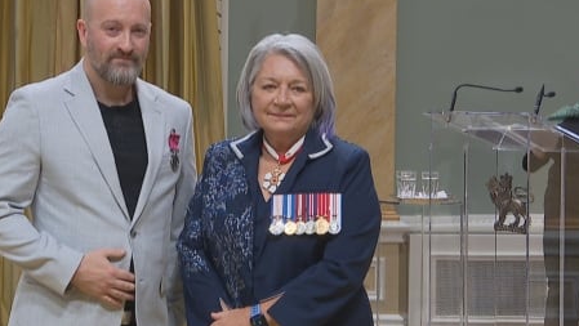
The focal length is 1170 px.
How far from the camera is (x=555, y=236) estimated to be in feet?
15.7

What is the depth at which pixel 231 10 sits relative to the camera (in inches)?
270

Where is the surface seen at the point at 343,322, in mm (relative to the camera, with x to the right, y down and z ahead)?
(110, 324, 2387)

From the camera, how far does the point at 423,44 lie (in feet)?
22.8

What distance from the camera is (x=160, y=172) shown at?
2.59m

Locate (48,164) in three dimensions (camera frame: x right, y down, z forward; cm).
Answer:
(-52, 0, 251)

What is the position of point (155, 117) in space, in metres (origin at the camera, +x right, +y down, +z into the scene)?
(-0.30, -0.10, 2.62)

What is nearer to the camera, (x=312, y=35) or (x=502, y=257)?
(x=502, y=257)

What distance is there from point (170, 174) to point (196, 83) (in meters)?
4.15

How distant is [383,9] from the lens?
6838 mm

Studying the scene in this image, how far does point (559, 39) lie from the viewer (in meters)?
7.01

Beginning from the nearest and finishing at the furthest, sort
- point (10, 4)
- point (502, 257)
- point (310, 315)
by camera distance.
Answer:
1. point (310, 315)
2. point (502, 257)
3. point (10, 4)

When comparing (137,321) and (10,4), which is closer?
(137,321)

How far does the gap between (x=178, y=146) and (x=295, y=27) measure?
14.2 ft

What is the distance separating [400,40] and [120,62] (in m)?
4.56

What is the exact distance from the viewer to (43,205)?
2545mm

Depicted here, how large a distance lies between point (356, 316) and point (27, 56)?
455 centimetres

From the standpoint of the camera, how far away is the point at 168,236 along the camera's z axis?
2.61m

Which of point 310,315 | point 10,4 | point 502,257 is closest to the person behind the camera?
point 310,315

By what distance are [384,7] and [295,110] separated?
452 centimetres

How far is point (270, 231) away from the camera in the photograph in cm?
238

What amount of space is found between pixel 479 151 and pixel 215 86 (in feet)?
7.45

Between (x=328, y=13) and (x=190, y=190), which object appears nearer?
(x=190, y=190)
